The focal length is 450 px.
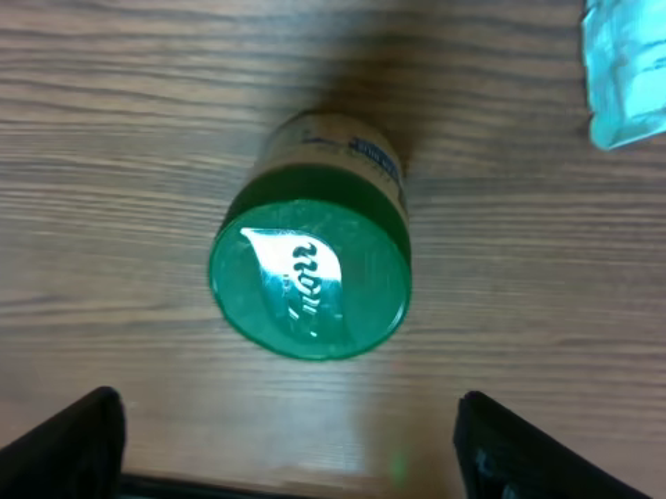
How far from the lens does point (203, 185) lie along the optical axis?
8.68 inches

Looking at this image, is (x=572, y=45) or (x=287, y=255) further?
(x=572, y=45)

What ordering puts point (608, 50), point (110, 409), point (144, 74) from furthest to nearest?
point (144, 74), point (608, 50), point (110, 409)

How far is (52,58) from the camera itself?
19.1 centimetres

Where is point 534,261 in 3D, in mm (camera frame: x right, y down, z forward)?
(99, 6, 231)

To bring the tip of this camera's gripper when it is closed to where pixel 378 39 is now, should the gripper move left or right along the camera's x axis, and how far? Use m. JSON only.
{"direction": "right", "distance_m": 0.026}

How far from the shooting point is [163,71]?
19.1 centimetres

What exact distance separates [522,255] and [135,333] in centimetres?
23.4

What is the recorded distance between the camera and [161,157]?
21.3 cm

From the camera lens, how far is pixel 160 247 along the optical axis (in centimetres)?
24.4

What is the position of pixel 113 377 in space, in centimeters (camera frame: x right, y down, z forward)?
(-15.9, 9.3, 31.2)

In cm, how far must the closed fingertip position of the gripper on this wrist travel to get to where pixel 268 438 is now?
26.6

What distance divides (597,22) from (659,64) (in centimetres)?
2.5

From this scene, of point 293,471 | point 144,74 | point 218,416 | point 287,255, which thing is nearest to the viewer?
point 287,255

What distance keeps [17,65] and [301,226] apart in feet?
0.553

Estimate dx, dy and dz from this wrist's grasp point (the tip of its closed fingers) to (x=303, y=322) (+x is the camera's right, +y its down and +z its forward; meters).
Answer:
(-0.002, -0.011, 0.054)

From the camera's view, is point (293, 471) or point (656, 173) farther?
point (293, 471)

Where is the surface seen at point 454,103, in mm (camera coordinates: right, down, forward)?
(50, -61, 191)

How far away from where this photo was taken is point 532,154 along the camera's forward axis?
201 mm

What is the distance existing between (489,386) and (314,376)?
10.7cm

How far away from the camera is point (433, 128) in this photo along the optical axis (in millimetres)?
197

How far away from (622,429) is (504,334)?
0.110 meters

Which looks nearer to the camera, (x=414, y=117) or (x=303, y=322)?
(x=303, y=322)

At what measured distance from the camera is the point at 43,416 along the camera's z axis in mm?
349

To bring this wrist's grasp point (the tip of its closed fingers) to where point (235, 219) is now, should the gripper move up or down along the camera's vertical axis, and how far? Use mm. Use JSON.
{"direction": "up", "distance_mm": 44}

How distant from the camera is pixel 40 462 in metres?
0.062

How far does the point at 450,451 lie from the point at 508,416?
271 mm
